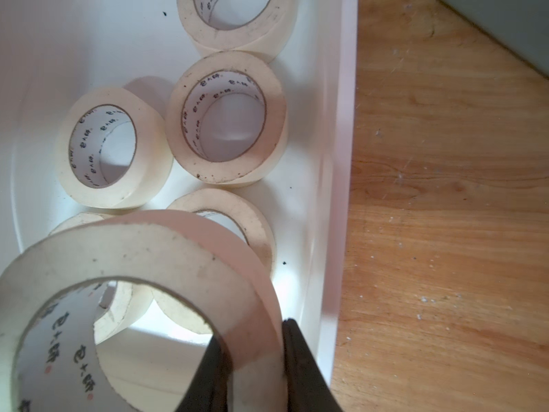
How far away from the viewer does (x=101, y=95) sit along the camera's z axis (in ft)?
0.72

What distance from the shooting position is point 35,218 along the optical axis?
0.786 ft

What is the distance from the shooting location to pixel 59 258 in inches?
2.53

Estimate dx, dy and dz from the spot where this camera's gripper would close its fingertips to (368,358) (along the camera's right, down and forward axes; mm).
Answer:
(89, 77, 118)

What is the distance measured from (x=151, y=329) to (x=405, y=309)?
0.24 m

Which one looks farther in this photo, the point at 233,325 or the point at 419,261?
the point at 419,261

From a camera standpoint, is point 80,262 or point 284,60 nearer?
point 80,262

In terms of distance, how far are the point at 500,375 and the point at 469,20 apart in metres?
0.28

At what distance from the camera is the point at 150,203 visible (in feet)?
0.79

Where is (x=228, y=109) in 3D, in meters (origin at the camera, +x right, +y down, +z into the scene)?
(-0.051, -0.096, 0.242)

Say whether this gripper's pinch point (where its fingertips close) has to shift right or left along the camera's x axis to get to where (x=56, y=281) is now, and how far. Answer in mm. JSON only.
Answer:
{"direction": "left", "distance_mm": 59}

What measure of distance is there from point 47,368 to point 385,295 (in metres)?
0.23

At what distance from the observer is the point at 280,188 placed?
0.23 m

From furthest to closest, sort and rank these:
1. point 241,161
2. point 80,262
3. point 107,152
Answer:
point 107,152
point 241,161
point 80,262

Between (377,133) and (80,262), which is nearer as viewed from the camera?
(80,262)

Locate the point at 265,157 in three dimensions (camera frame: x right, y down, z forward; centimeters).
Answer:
(-0.8, -3.8, 19.6)

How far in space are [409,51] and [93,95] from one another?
1.033 feet

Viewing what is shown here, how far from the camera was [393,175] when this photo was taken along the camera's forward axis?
221 mm

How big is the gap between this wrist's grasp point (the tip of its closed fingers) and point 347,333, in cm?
15.3

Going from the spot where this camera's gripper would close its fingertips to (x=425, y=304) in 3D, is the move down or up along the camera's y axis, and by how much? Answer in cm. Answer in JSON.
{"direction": "down", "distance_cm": 3.0}

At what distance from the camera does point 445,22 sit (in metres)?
0.22

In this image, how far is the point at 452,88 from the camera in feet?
0.72

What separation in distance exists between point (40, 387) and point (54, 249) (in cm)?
5.2

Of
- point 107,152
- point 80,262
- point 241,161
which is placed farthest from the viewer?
point 107,152

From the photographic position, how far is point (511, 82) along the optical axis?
0.702 ft

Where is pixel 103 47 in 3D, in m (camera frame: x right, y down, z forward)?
(-0.211, -0.181, 0.263)

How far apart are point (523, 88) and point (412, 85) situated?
85mm
